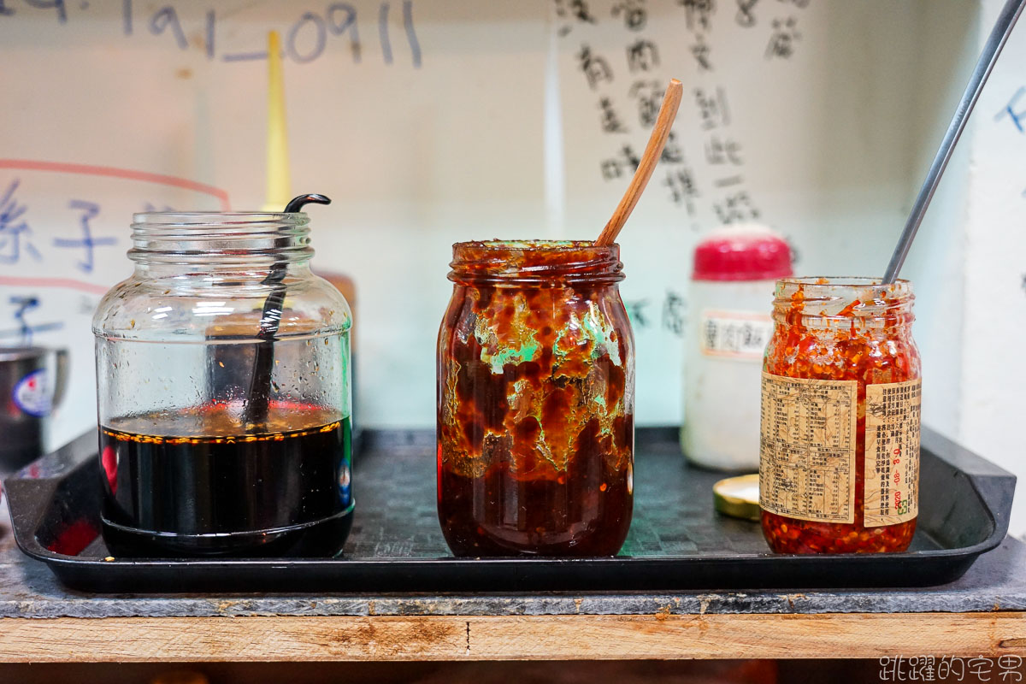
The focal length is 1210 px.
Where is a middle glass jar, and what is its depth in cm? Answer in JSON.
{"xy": [535, 400], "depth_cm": 49.6}
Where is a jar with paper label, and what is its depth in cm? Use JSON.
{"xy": [840, 417], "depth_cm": 50.0}
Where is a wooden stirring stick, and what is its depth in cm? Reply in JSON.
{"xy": [645, 163], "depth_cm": 49.8}
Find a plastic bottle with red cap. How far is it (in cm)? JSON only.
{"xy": [729, 343], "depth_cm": 68.9}
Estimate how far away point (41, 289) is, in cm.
74.7
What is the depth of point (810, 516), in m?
0.508
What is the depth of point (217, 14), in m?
0.729
